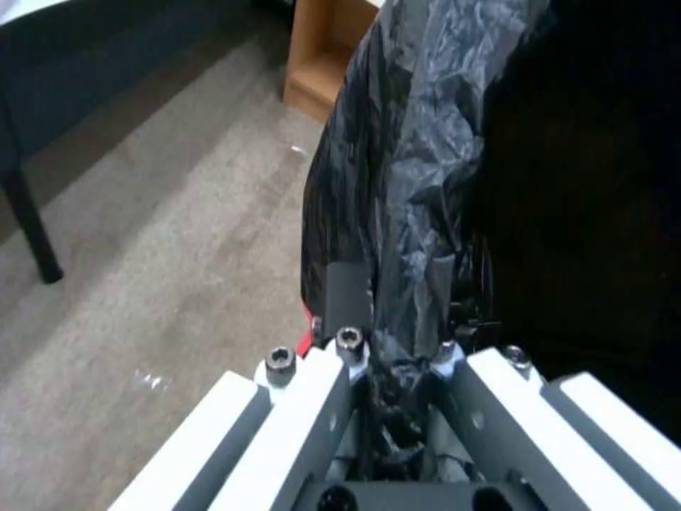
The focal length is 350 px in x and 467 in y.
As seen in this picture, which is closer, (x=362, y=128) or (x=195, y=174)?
(x=362, y=128)

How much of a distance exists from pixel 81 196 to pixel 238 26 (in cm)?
67.6

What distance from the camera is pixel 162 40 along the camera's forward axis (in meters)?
0.56

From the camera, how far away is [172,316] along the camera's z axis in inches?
22.00

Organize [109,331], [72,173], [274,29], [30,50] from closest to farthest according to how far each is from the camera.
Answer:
[30,50]
[109,331]
[72,173]
[274,29]

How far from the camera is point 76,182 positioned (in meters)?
0.63

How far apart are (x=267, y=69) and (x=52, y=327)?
2.403ft

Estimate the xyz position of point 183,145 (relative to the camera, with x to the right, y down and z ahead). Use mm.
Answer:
(-338, -176, 755)

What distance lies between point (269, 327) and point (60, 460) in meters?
0.30

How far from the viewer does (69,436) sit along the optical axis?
0.44 m

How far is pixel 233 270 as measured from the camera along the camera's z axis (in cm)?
63.6

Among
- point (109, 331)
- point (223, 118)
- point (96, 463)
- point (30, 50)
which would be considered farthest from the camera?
point (223, 118)

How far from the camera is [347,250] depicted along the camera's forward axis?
125 millimetres

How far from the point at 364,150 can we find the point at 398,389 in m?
0.06

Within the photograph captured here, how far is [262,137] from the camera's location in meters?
0.84

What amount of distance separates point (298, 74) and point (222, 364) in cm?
61.8

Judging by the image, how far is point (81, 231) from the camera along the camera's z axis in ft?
1.92

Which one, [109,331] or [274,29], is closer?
[109,331]

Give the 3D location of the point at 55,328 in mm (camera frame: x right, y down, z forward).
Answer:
(-410, 83, 498)

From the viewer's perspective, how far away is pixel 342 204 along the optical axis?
0.13 m

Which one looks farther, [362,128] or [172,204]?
[172,204]

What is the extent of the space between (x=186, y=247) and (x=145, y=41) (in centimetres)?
25.8

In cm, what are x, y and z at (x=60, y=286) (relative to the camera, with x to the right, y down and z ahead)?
(-42.8, 3.9, 53.0)
